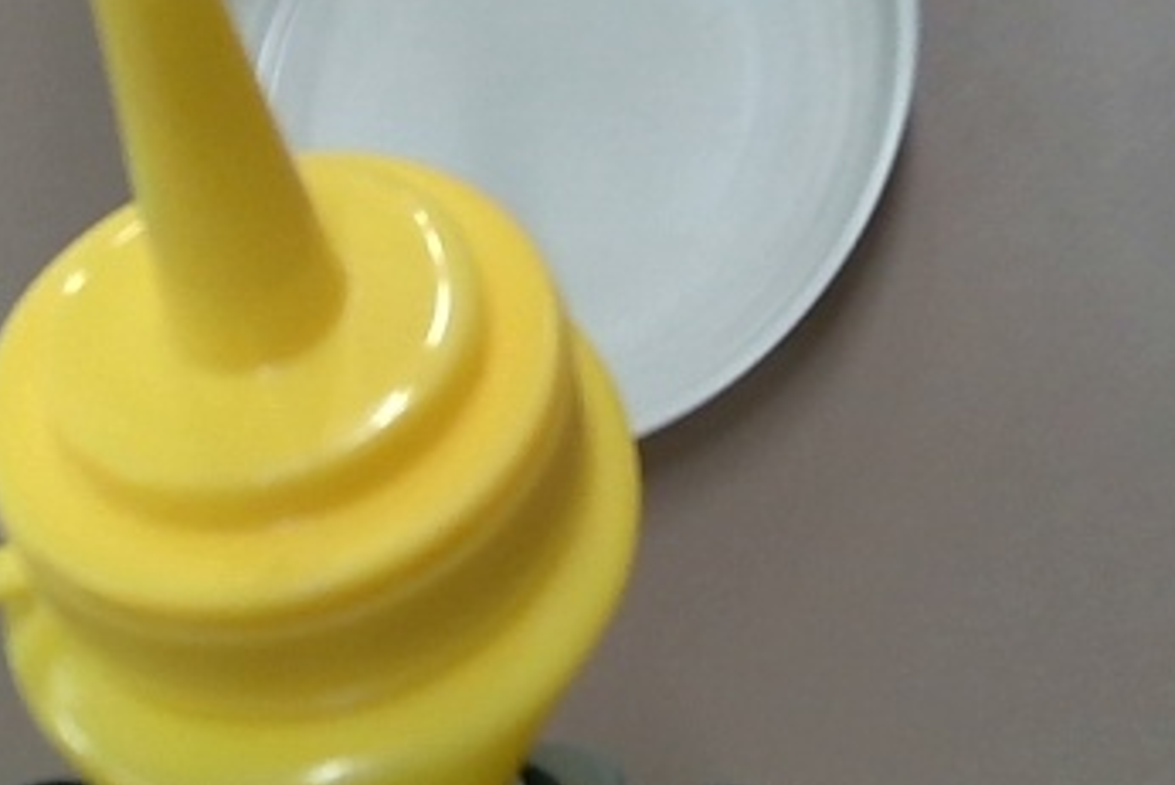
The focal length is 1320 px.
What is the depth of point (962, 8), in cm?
30.6
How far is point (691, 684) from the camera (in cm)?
28.8
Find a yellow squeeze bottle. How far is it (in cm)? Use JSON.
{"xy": [307, 457], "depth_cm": 8.0}
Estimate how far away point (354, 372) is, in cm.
8.4
